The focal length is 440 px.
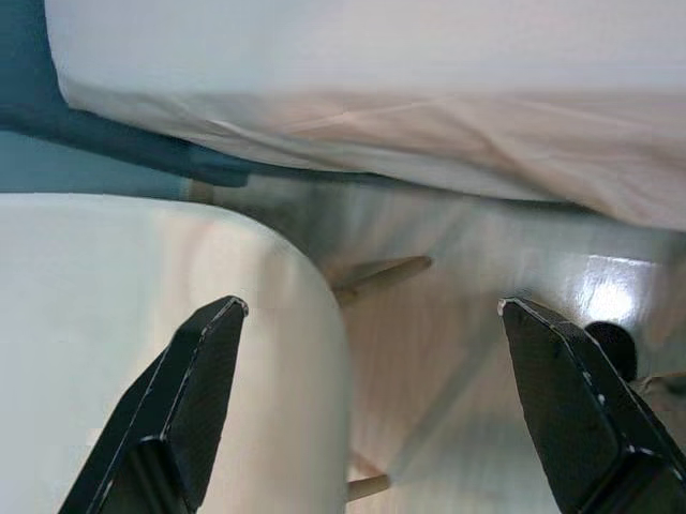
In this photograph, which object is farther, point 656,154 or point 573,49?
point 656,154

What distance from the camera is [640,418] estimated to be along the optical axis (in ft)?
0.224

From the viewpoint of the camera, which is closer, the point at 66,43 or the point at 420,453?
the point at 66,43

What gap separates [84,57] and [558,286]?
2.038 ft

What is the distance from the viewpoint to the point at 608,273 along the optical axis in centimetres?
58.9

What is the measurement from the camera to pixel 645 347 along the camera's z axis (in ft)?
1.878

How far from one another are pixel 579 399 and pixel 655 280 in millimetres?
614

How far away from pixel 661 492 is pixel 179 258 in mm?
327

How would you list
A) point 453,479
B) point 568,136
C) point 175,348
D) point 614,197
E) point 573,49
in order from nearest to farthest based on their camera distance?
point 175,348
point 573,49
point 568,136
point 614,197
point 453,479

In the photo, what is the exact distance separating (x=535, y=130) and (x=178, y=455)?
28.1 centimetres

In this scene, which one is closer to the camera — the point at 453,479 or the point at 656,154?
the point at 656,154

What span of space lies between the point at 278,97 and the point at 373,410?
0.543m

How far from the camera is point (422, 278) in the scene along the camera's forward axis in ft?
2.272

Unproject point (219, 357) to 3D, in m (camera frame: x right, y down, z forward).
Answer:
(-0.027, 0.022, 0.093)

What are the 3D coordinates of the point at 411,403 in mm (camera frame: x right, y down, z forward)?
(101, 231, 686)

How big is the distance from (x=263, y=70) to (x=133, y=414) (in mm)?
304

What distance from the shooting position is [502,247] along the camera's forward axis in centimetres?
64.3

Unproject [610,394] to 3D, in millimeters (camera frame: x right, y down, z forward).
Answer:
(44, 23, 72)

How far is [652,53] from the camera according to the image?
0.752 ft

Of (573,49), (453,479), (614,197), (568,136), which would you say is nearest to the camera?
(573,49)

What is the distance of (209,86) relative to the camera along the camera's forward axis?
346 millimetres

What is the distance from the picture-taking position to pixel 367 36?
0.291 m

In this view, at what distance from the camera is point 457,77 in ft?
0.883
